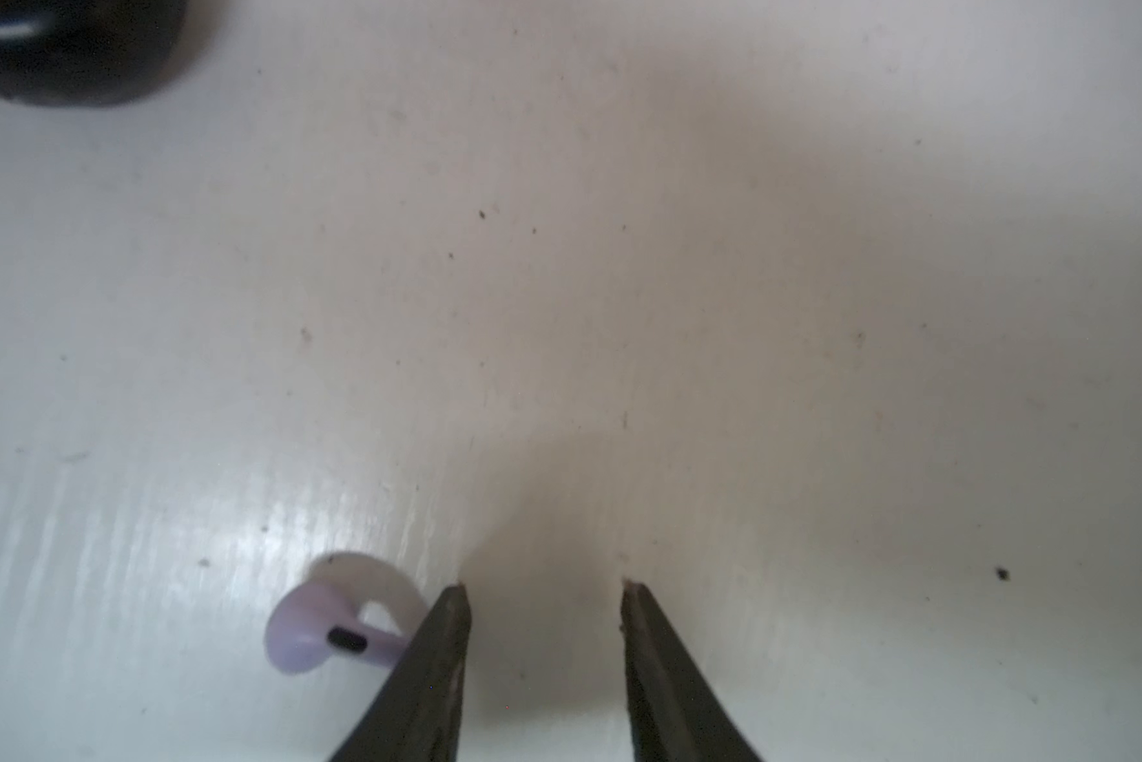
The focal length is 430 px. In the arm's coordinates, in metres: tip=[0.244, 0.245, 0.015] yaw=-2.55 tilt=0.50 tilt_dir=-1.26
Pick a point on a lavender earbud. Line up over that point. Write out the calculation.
Lavender earbud: pixel (312, 635)
Spot straight below the gripper: (536, 594)
Gap right in the image ≈ -0.048 m
Gap up in the image ≈ -0.003 m
Image right, in the arm's axes = (cos(yaw), sin(yaw)) = (cos(-2.55), sin(-2.55)) = (-0.830, -0.558)
Image up, in the arm's axes = (-sin(yaw), cos(yaw)) = (0.558, -0.830)
Move = gap right × image right + gap up × image up = -0.048 × (-0.830, -0.558) + (-0.003) × (0.558, -0.830) = (0.038, 0.029) m
New position = tip + move = (0.244, 0.245) + (0.038, 0.029) = (0.282, 0.274) m
Length of the move = √(0.038² + 0.029²) = 0.048 m
Lined up to begin with (within 0.02 m)? 0.048 ≥ 0.02, so no
